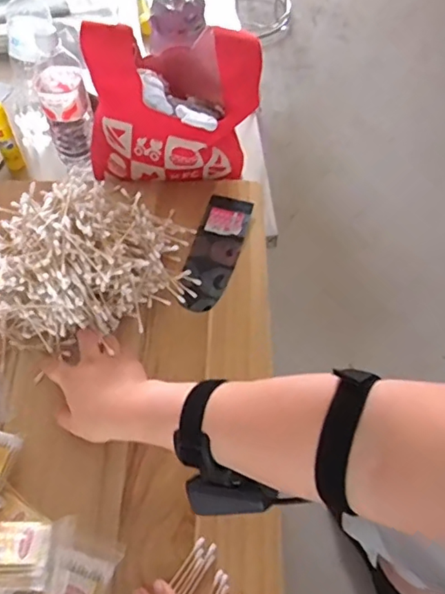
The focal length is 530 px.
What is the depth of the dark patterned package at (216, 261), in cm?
66.4
